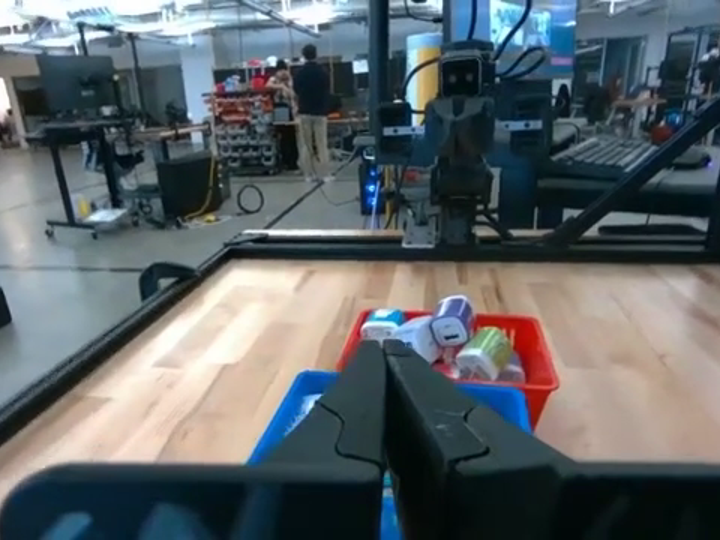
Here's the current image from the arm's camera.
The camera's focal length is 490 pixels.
### How far is the spot at pixel x=60, y=282 away from the spot at pixel x=582, y=164? Use cm. Format: JSON
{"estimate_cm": 309.1}

### How far into the scene is the spot at pixel x=60, y=282, counting from the camera? Use cm. Format: JSON
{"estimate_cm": 297.1}

### How far is the spot at pixel x=635, y=189 from me, looking through this camera? Use cm. Format: JSON
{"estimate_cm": 68.3}

### How far off is the spot at pixel x=665, y=374 from whoever took this picture? Use cm. Format: JSON
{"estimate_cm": 43.8}

